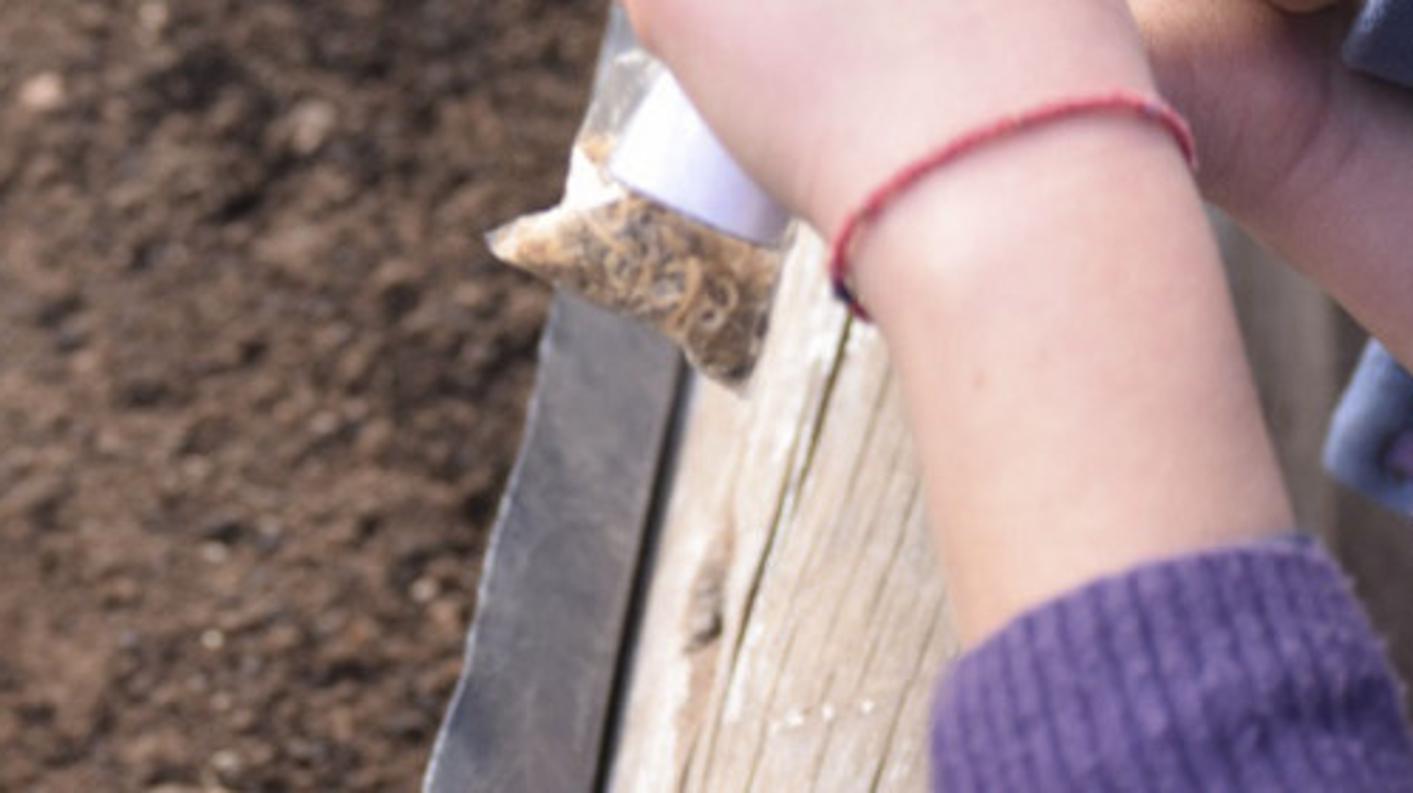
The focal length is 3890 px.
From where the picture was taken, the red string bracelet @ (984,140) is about 654 mm away.
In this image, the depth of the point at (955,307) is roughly 650 mm.
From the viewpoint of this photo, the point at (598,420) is 923 mm away.
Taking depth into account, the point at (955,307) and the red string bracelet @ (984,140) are 29 mm apart.
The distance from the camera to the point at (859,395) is 877 mm.
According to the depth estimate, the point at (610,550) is 905 mm from the camera.
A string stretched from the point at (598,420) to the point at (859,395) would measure 74 mm.
